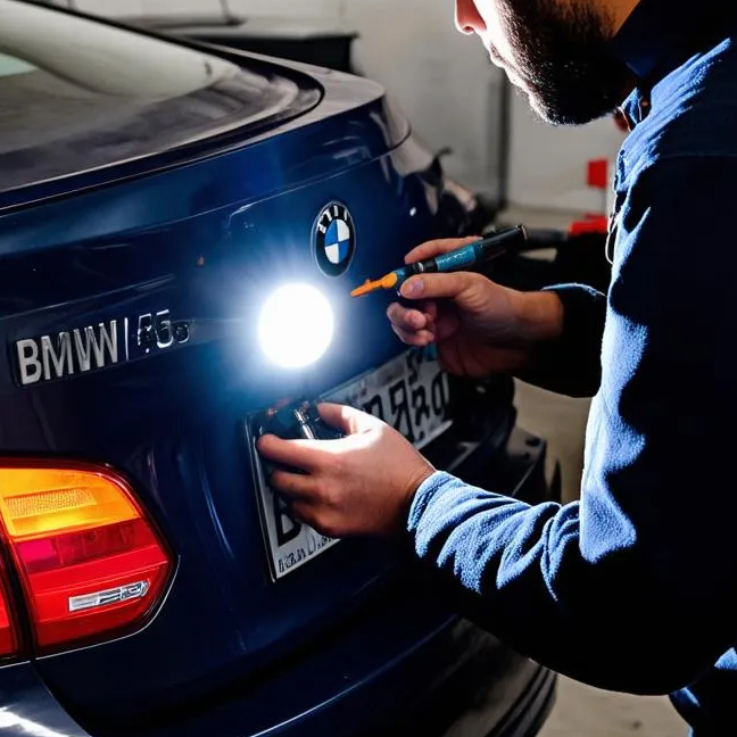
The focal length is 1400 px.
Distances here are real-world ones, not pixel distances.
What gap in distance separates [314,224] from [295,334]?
12cm

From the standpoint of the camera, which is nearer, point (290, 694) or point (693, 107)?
point (693, 107)

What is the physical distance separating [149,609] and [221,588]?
0.28 ft

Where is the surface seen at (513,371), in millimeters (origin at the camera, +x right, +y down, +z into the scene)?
(177, 4, 1706)

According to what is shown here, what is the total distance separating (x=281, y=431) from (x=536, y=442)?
66cm

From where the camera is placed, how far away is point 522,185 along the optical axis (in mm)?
6339

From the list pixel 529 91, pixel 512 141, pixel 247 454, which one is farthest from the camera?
pixel 512 141

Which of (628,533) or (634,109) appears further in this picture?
(634,109)

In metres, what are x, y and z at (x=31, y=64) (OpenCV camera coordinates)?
(-0.46, -0.41, 1.92)

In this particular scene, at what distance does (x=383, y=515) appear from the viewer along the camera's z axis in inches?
50.9

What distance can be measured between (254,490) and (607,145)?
4.73 meters

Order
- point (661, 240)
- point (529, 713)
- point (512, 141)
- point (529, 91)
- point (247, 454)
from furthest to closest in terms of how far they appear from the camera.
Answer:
point (512, 141), point (529, 713), point (247, 454), point (529, 91), point (661, 240)

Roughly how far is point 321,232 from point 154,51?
0.67m

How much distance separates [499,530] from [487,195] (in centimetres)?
535

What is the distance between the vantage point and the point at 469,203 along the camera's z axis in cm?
196

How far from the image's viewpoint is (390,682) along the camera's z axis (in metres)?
1.50

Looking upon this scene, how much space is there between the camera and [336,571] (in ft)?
5.03

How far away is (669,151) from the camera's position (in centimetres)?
96

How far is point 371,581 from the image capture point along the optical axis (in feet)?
5.18

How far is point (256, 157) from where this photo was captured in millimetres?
1475

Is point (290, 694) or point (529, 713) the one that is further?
point (529, 713)

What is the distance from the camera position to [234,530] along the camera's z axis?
139 cm

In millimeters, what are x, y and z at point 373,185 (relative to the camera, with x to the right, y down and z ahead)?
(6, -211, 1627)
